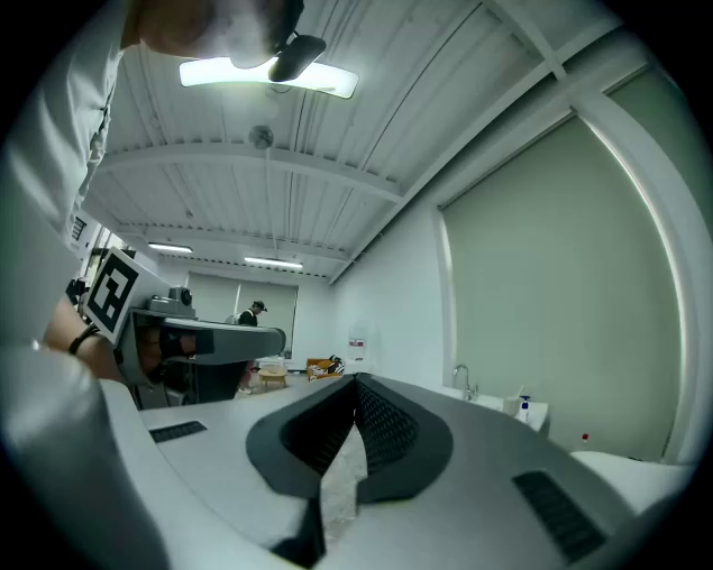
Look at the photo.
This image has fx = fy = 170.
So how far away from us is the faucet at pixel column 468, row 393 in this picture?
0.88 metres
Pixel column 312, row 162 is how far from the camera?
1.51 metres
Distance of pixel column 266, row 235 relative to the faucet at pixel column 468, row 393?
3.74 metres
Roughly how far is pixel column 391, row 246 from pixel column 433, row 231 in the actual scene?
0.84 metres
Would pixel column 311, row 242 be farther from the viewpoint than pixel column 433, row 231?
Yes
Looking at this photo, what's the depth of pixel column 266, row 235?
3.05 metres
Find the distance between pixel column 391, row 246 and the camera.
2.38 metres
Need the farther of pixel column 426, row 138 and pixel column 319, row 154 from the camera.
Pixel column 319, row 154
